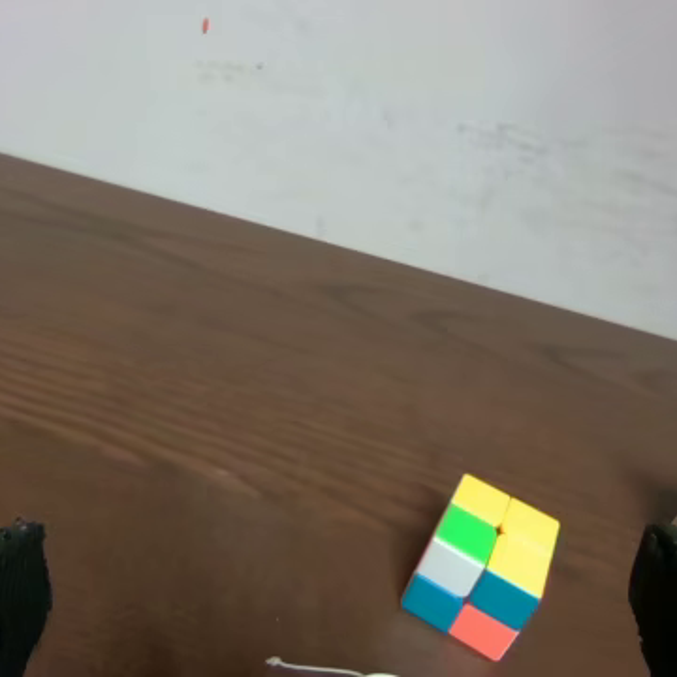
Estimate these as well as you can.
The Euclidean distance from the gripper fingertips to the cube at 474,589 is 7.5 in.
